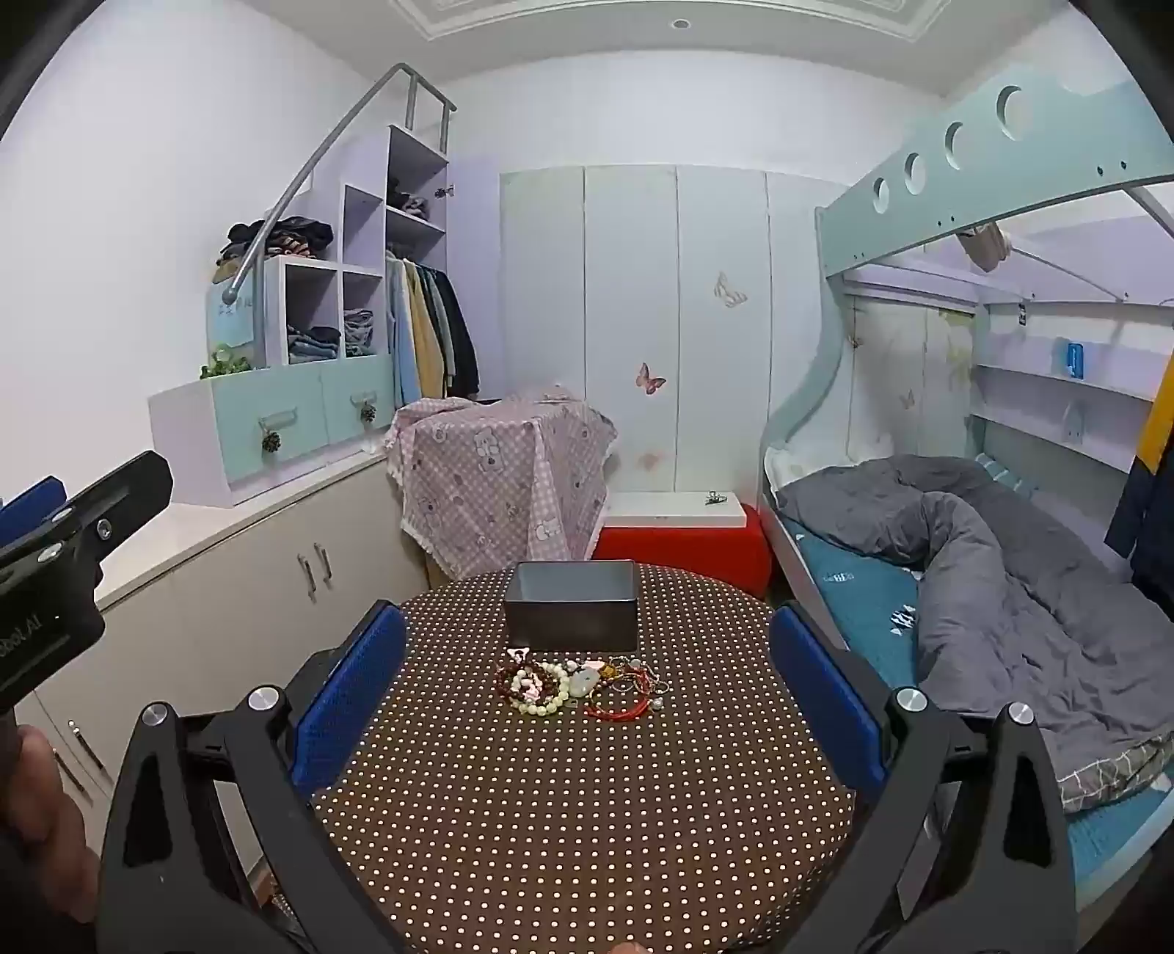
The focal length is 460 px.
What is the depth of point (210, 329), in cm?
93.7
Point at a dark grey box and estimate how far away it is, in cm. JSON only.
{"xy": [560, 607], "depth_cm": 45.7}
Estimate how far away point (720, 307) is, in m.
1.72
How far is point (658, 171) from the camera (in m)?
1.59
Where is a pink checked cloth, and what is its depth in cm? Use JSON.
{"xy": [503, 481], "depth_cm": 127.6}
